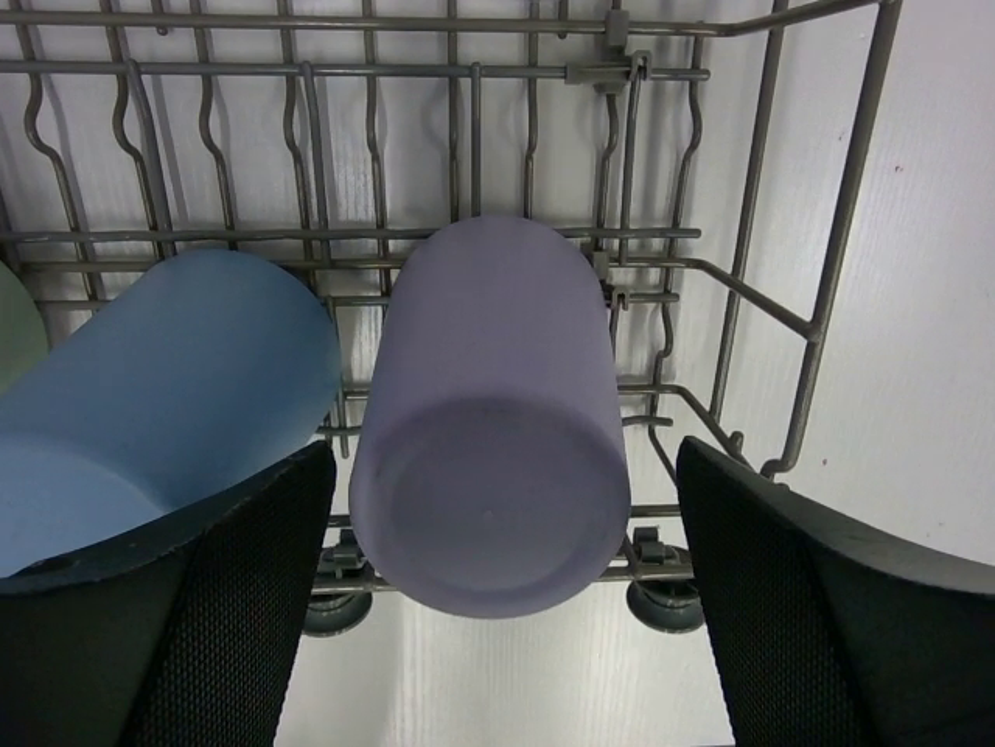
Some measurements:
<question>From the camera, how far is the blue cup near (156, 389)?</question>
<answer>14.2 cm</answer>
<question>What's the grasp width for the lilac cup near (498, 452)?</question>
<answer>5.8 cm</answer>
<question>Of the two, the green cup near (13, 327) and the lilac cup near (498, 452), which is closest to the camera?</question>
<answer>The lilac cup</answer>
